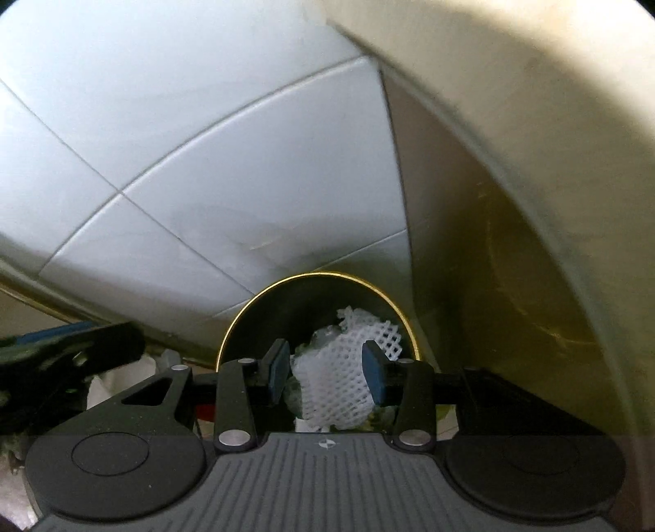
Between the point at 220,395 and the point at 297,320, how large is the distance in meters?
0.318

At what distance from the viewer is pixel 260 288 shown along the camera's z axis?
1.278ft

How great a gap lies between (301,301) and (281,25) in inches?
11.56

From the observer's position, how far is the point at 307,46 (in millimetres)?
158

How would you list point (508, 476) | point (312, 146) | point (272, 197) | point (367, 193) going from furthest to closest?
1. point (367, 193)
2. point (272, 197)
3. point (312, 146)
4. point (508, 476)

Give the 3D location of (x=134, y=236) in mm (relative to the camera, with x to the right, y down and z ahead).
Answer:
(-182, -38, 246)

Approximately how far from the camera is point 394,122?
228mm

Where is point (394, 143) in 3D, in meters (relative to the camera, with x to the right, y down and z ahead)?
(0.060, -0.117, 0.249)

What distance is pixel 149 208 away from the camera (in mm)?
228

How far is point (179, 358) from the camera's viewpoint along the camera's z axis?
0.415 m

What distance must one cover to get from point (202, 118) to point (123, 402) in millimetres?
189

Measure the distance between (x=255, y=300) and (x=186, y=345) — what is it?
0.203m

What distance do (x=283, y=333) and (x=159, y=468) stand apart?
0.349 meters

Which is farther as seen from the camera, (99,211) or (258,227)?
(258,227)

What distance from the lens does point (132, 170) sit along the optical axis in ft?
0.631

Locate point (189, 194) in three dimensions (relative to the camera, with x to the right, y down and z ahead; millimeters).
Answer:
(-116, -69, 233)

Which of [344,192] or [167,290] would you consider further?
[167,290]

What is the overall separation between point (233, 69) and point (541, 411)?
226 millimetres

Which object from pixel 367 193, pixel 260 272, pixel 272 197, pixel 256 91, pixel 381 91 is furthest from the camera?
pixel 260 272

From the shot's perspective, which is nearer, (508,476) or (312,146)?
(508,476)

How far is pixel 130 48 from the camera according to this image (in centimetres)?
11.6

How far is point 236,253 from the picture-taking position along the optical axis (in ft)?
1.039

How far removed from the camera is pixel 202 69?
15.0cm
